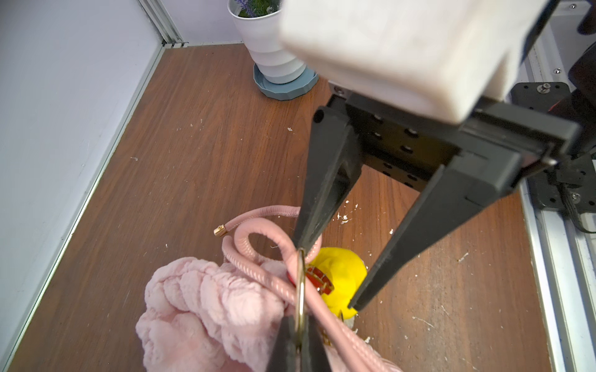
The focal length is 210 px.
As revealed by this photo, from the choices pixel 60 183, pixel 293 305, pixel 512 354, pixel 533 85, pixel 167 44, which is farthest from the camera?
pixel 167 44

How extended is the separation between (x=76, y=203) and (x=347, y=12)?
0.568 meters

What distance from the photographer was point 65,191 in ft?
1.279

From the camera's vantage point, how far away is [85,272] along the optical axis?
34.5 cm

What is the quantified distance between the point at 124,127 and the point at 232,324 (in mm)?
560

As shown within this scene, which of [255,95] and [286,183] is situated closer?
[286,183]

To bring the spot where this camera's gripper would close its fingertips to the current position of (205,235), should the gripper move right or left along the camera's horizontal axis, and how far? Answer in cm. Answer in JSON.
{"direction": "left", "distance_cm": 14.4}

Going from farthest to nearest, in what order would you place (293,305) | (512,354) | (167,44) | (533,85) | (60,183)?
(167,44) > (60,183) > (533,85) > (512,354) > (293,305)

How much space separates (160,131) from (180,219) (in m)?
0.213

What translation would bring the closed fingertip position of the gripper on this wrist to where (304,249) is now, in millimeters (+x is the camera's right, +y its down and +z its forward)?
(4, -20, 21)

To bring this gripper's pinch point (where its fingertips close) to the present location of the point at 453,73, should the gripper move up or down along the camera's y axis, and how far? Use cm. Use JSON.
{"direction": "up", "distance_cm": 7.3}

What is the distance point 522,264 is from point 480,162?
0.280 metres

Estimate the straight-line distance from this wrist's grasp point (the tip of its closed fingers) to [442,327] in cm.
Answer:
23.8

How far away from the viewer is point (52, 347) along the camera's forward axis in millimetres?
305

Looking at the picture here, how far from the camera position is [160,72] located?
0.534m

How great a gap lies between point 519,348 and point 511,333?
0.014 m

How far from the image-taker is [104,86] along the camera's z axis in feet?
1.442

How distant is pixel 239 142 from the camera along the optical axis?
38.7cm

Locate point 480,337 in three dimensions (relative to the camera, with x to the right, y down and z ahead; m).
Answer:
(0.203, 0.152, 0.230)

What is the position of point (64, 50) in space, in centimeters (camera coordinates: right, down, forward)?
(-41.9, -23.9, 37.4)

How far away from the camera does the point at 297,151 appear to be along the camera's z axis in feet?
1.168

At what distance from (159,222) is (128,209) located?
0.257 ft

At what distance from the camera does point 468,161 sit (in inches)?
3.14

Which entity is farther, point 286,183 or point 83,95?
point 83,95

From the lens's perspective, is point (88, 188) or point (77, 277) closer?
point (77, 277)

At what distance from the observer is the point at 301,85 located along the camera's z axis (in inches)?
15.14

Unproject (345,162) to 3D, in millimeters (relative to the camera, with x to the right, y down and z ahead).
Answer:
(27, -15, 117)
